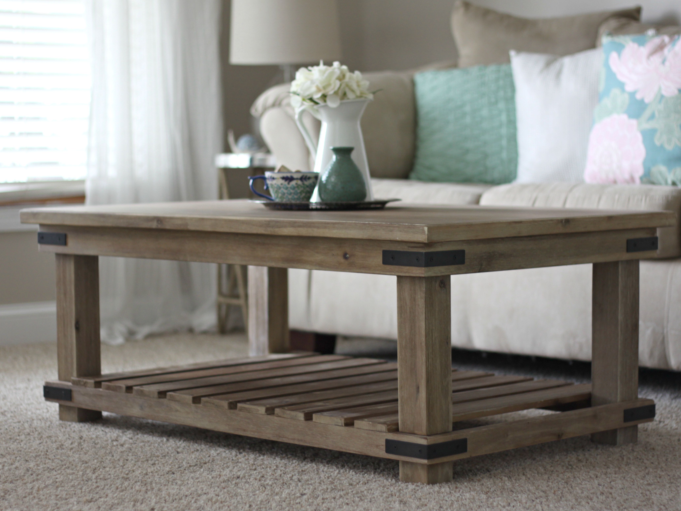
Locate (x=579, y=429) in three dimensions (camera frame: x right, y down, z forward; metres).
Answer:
(0.42, 0.31, 2.89)

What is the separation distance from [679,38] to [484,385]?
1367 millimetres

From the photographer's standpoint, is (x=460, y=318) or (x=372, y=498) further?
(x=460, y=318)

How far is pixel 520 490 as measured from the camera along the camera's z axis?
99.2 inches

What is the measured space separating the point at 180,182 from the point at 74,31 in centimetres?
62

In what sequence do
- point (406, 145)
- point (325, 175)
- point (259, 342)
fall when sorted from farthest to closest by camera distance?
point (406, 145) > point (259, 342) > point (325, 175)

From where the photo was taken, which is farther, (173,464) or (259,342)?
(259,342)

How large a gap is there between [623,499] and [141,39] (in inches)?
132

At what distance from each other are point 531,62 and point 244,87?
1.67m

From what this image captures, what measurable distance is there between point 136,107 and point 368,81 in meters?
1.63

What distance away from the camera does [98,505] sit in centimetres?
242

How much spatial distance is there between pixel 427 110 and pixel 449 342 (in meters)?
2.62

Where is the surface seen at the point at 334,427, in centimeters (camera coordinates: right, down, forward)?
(-1, 28, 267)

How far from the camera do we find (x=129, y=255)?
3.16 meters

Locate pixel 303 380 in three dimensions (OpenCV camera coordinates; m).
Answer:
(-0.07, 0.25, 3.25)

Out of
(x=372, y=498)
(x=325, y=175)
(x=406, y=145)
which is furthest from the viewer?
(x=406, y=145)

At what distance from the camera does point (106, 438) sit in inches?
123

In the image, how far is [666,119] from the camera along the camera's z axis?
4.05 meters

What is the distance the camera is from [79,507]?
2.42 m

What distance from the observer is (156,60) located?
215 inches

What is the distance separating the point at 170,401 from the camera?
10.1ft

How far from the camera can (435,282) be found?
8.14 ft

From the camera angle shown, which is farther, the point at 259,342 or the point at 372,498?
the point at 259,342
